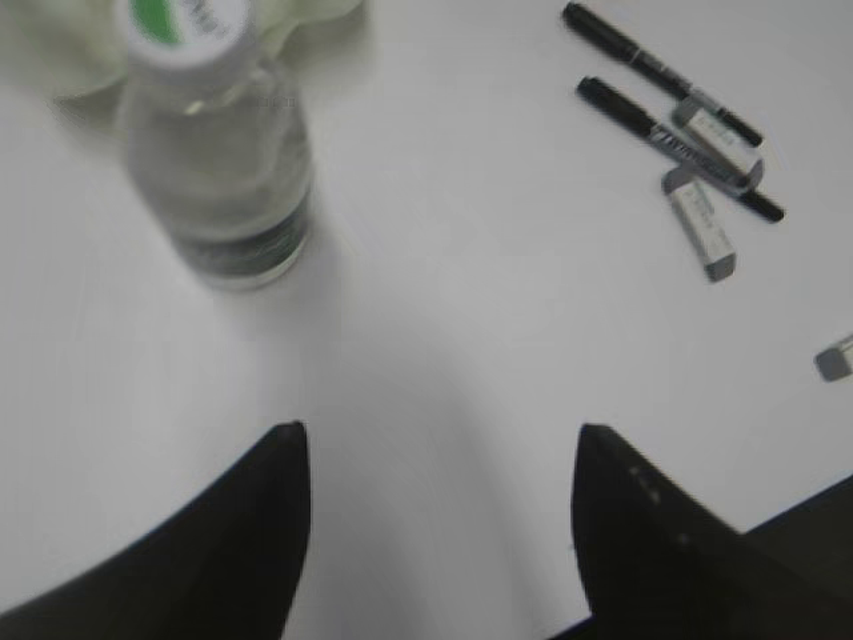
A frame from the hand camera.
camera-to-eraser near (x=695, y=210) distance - 35.6 centimeters.
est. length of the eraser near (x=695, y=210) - 6.5 centimeters.
